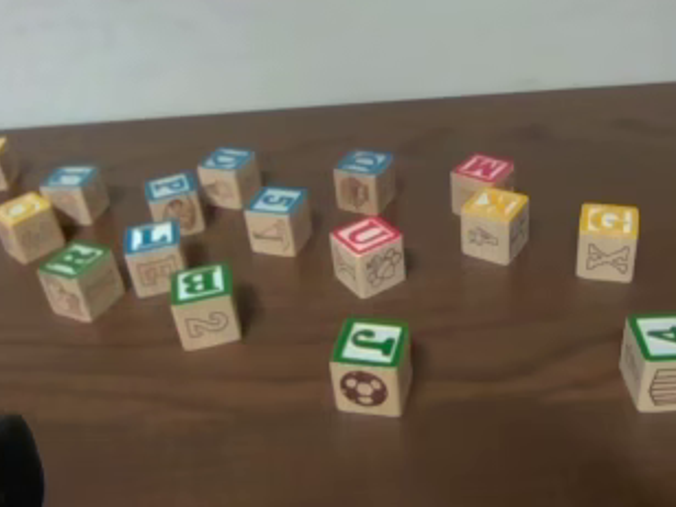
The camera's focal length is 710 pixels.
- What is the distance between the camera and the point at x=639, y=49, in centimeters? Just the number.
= 57.3
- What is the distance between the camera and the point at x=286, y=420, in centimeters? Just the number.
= 32.9
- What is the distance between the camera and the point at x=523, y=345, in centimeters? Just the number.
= 34.8
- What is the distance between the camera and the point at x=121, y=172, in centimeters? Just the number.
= 55.4
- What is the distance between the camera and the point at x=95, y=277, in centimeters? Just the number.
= 39.9
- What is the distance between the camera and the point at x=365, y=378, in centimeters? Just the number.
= 31.4
